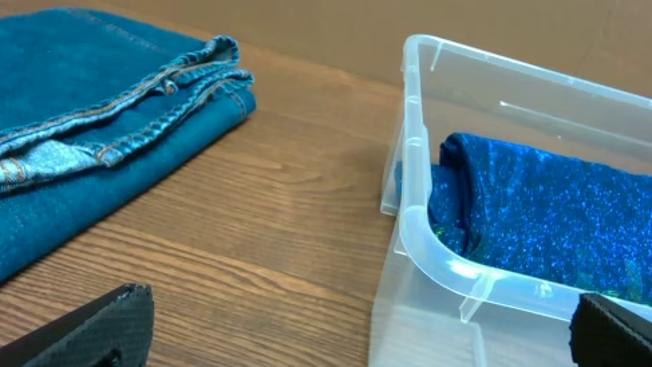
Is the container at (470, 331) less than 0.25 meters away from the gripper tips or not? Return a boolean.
True

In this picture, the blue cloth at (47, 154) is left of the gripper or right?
left

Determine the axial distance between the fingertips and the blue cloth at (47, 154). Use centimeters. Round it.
17

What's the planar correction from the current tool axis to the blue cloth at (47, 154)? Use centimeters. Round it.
19 left, then 4 down

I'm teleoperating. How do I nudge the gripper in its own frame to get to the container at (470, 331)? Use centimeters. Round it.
5 right, then 7 down, then 6 forward

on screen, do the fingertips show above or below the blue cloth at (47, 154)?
Below

